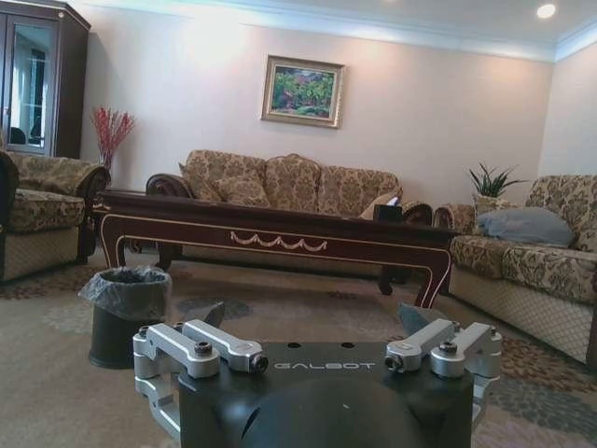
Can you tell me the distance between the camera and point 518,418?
1.051 meters

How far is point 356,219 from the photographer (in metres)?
1.681

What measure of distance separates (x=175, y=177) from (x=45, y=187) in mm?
885

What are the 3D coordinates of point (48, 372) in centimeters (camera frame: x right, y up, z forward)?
(-69.5, -41.3, 102.2)

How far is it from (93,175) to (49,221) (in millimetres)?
559

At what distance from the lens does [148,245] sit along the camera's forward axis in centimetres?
306.5

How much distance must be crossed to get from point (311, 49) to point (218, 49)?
927mm

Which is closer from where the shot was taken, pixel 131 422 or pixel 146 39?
pixel 131 422

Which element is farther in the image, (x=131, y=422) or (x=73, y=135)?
(x=73, y=135)

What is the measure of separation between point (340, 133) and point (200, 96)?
1.462 m

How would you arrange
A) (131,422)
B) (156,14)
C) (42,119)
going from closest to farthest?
1. (131,422)
2. (42,119)
3. (156,14)

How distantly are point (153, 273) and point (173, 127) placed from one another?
2.782 metres

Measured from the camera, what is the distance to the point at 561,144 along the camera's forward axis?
3568 millimetres

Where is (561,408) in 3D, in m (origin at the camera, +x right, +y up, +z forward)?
(0.839, -0.572, 1.142)

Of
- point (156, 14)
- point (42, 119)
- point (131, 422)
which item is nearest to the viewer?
point (131, 422)

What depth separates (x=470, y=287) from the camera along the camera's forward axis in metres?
2.288

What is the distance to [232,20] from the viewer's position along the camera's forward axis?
11.899ft

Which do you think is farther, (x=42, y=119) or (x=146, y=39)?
(x=146, y=39)

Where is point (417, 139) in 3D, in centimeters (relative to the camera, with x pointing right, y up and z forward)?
(126.8, 89.8, 376.1)

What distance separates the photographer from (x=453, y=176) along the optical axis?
378.6cm

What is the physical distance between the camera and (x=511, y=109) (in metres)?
3.779

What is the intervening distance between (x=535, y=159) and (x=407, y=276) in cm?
220.2

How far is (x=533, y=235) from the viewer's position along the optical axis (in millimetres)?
2113
